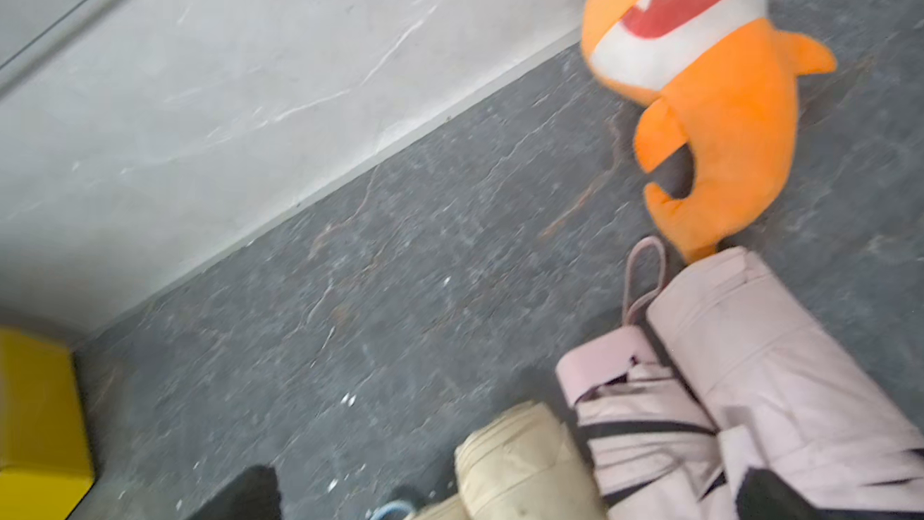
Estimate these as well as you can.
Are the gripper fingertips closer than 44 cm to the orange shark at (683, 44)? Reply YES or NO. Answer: YES.
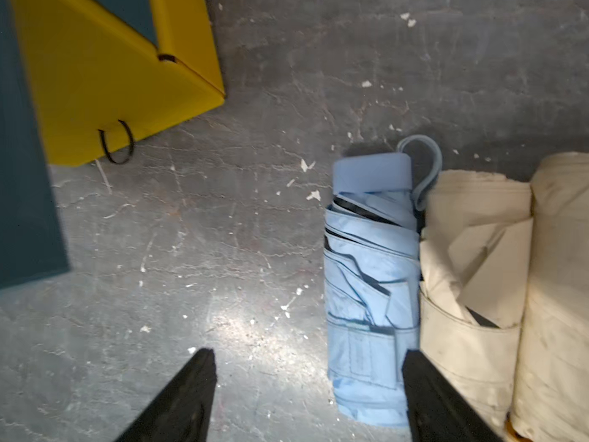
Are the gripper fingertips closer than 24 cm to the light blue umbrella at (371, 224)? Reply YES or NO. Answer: YES.
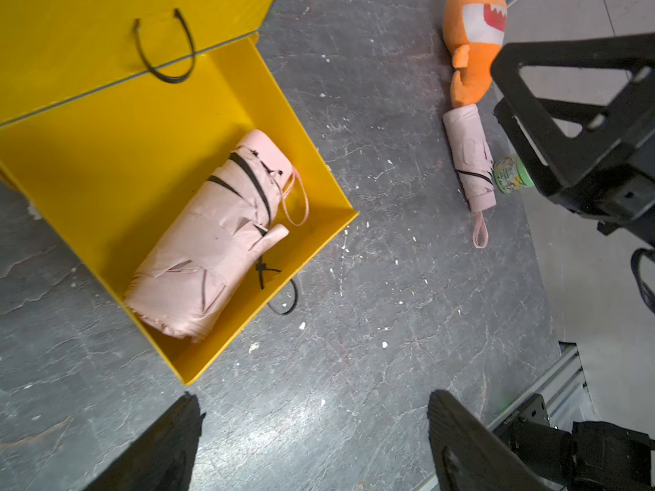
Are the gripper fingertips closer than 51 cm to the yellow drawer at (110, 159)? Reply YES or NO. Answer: YES.
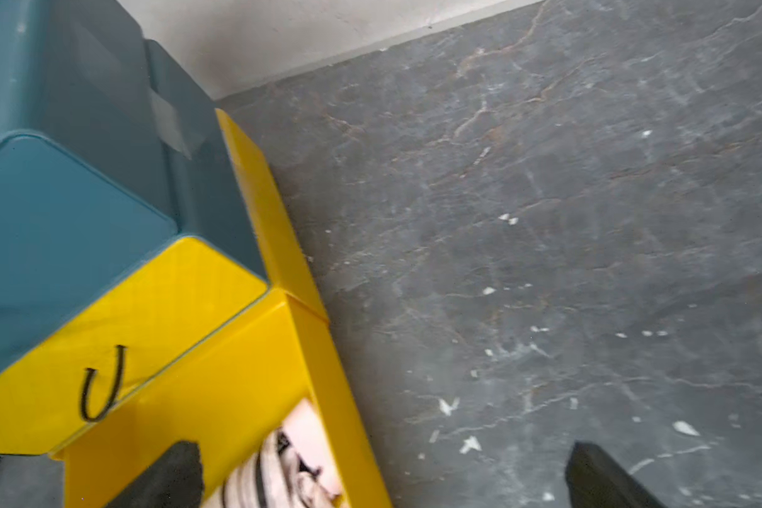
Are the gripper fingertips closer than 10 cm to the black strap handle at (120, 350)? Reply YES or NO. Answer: NO.
